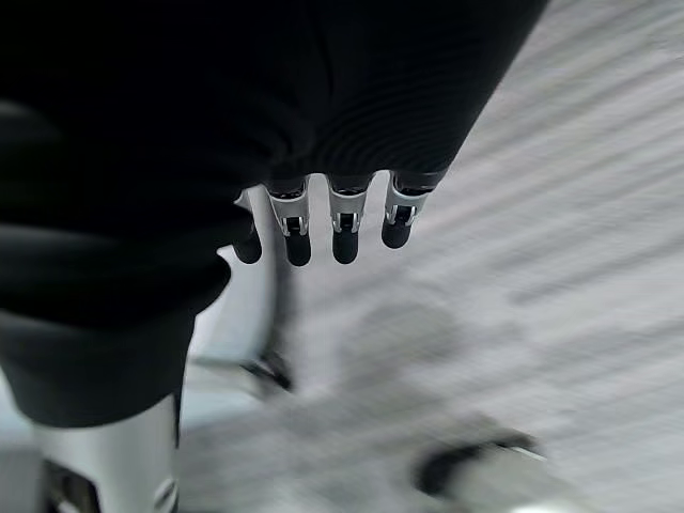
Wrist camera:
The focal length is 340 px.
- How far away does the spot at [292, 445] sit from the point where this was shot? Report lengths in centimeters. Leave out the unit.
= 62.6
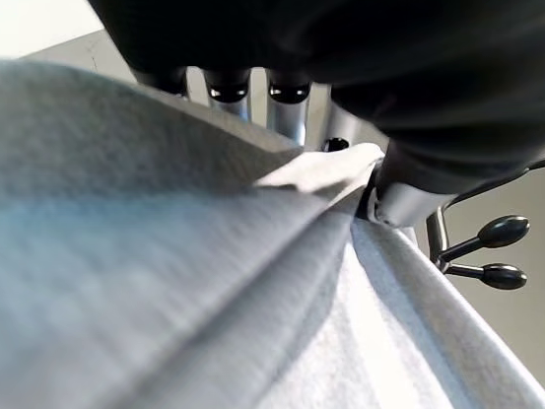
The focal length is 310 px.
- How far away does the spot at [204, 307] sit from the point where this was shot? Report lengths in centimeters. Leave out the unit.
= 7.1
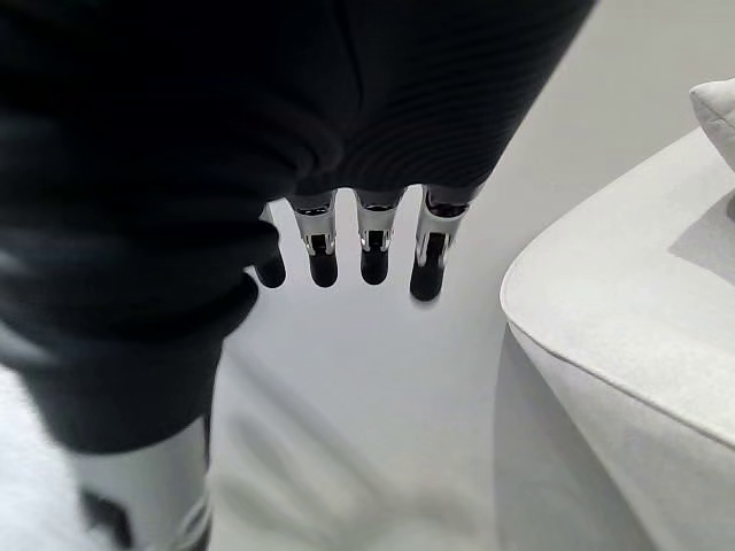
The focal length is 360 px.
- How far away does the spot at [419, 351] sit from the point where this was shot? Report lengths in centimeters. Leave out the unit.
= 49.9
